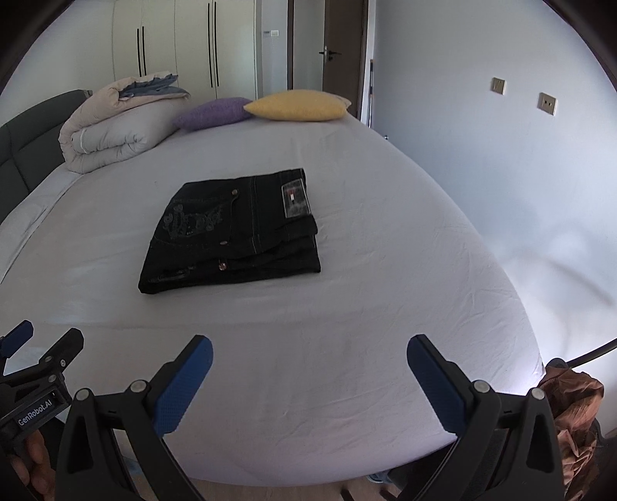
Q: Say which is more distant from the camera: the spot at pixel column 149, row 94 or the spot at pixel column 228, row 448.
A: My answer is the spot at pixel column 149, row 94.
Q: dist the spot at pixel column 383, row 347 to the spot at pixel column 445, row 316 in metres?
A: About 0.093 meters, straight-line.
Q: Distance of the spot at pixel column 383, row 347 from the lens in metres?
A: 0.228 meters.
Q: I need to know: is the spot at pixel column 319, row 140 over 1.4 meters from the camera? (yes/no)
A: no
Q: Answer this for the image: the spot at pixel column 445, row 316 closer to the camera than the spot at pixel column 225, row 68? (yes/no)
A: yes
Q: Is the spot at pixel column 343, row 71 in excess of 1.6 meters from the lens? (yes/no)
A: yes
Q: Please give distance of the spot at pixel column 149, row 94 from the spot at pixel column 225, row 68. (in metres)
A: 1.550 meters
